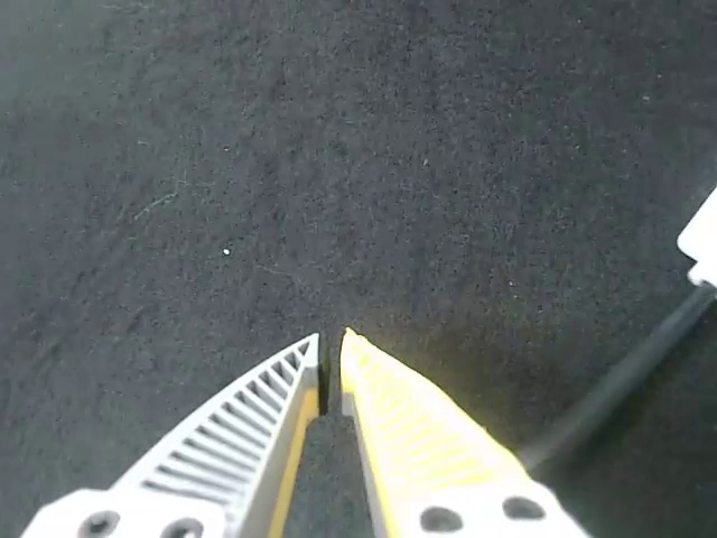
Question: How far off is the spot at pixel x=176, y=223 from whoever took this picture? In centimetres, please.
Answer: About 19.3 centimetres from the camera.

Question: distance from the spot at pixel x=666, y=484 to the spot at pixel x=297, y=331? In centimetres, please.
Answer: 11.2 centimetres

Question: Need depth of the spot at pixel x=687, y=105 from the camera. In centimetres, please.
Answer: Around 16.3 centimetres.

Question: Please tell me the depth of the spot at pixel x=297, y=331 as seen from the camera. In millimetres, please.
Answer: The depth is 169 millimetres.

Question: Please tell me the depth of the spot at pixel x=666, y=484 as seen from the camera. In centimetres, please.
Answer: The depth is 13.3 centimetres.

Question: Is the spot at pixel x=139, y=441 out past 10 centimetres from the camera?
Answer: Yes

